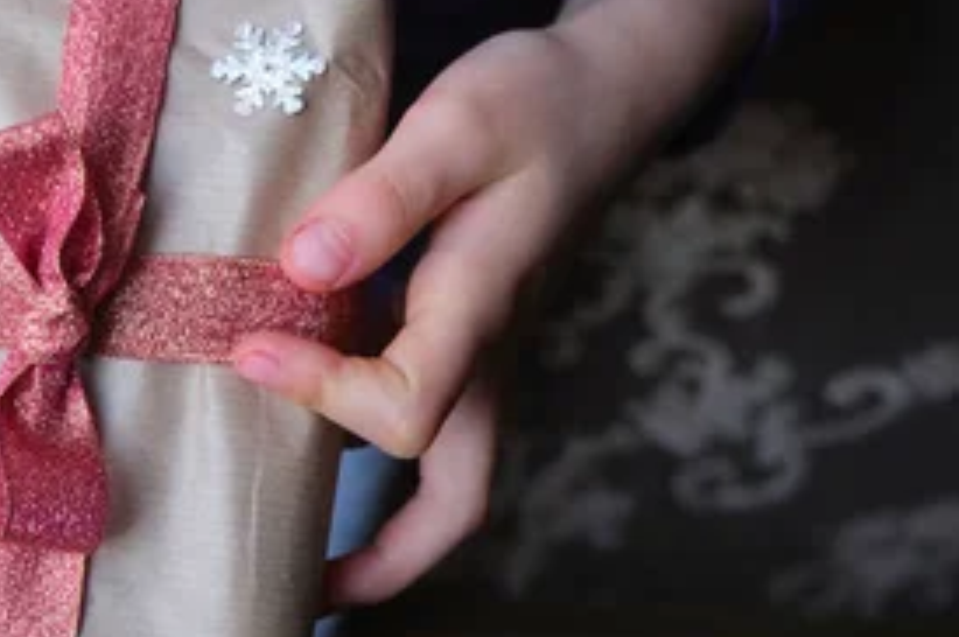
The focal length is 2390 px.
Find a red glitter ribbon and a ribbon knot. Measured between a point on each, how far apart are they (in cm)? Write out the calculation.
Red glitter ribbon: at (61, 323), depth: about 48.2 cm
Ribbon knot: at (47, 348), depth: about 48.2 cm
Difference in the image plane: about 0.6 cm
Depth difference = 48.2 - 48.2 = 0.0 cm
Total distance = sqrt(difference in the image plane^2 + depth difference^2) = sqrt(0.6^2 + 0.0^2) = 0.6 cm
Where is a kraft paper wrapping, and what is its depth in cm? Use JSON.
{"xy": [166, 428], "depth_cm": 49.4}
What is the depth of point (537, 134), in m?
0.530
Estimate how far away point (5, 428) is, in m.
0.481
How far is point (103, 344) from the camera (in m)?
0.495
